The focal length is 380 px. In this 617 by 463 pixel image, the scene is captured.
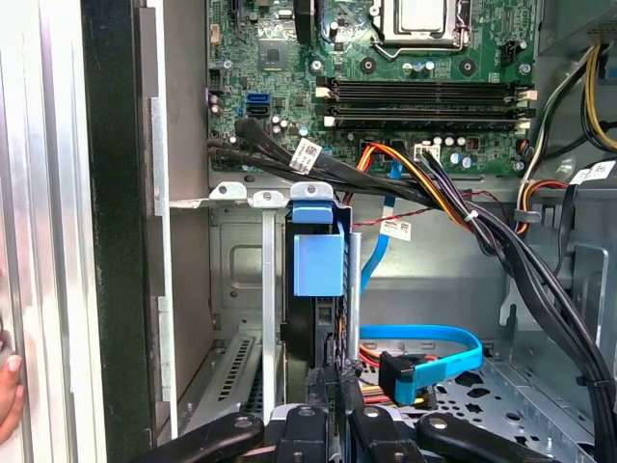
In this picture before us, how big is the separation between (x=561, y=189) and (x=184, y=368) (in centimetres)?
26.6

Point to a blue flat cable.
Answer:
(434, 332)

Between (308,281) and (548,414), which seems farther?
(548,414)

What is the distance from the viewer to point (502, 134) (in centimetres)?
29.1

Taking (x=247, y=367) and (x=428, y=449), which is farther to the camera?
(x=247, y=367)

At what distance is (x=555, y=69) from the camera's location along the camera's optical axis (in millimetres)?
293

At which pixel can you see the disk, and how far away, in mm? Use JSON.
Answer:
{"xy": [316, 259], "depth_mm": 160}

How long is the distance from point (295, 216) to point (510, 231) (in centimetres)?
15.5

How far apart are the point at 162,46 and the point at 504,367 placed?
12.42 inches

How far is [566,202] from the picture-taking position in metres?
0.234

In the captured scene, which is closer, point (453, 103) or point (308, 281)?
point (308, 281)

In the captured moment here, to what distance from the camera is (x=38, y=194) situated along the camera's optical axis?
0.315 m

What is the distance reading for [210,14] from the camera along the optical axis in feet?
0.917

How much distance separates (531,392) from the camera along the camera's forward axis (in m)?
0.262

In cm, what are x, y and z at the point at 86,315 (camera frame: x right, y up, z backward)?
(-19.1, -6.8, -32.7)

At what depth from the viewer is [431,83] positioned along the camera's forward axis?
28.0cm

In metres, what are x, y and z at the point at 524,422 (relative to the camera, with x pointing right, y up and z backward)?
(0.130, -0.110, -0.225)

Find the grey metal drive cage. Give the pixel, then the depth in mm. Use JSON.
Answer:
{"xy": [235, 289], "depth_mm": 316}

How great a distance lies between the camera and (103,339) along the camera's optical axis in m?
0.146

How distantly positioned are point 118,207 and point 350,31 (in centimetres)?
22.4
